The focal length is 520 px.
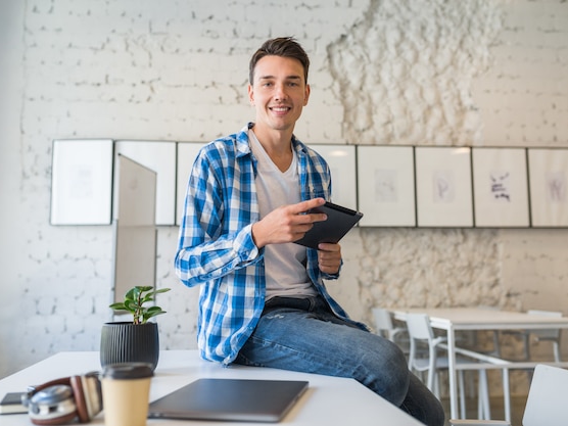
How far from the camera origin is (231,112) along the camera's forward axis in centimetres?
393

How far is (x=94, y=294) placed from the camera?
3689mm

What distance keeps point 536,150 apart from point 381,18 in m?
1.61

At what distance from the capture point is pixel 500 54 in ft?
14.0

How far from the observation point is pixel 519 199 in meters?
4.08

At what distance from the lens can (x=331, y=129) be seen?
3973 millimetres

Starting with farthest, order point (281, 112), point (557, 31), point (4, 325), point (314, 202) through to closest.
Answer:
point (557, 31) → point (4, 325) → point (281, 112) → point (314, 202)

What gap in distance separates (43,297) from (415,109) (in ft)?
10.2

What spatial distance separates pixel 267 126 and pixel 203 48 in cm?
267

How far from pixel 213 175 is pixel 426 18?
343 cm

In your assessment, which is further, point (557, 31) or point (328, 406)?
point (557, 31)

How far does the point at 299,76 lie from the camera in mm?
1534

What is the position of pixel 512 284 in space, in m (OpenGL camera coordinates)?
(1.76, -0.55, -4.05)

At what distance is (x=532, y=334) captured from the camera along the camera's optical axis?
386cm

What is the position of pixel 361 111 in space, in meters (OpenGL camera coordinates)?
(0.60, 0.79, -4.06)

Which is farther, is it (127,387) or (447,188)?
(447,188)

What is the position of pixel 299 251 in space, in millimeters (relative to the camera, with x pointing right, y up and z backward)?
(46, -114, -1523)

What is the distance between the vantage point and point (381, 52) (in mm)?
4125

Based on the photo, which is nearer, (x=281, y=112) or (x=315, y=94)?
(x=281, y=112)

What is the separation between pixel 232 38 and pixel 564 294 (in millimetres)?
3263

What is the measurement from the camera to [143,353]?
1075 millimetres

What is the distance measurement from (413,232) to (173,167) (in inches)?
74.1

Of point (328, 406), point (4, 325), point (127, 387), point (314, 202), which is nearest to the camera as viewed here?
point (127, 387)
